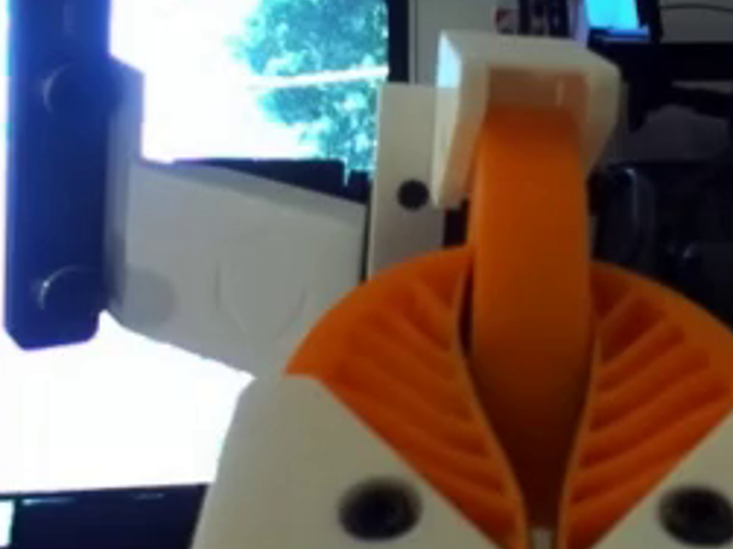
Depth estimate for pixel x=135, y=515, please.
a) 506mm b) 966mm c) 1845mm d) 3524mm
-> c
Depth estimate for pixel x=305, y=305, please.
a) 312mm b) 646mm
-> a
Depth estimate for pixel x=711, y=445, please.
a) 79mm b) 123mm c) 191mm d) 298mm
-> b
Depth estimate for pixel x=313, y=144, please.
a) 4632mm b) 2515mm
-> b
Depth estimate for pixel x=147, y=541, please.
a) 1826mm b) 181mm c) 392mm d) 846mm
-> a
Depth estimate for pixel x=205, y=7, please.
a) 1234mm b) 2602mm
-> b
